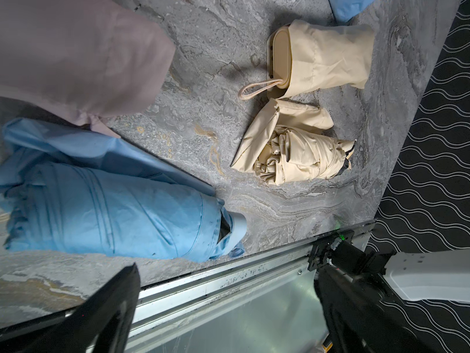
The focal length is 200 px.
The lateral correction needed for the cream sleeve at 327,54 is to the right.
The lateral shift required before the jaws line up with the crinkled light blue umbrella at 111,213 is 3.0 inches to the left.
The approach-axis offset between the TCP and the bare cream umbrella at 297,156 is 5.2 inches.
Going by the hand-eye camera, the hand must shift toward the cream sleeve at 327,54 up.
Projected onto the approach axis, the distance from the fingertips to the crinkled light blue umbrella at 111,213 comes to 1.5 inches.
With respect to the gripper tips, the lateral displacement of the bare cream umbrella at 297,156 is 2.8 inches to the right.
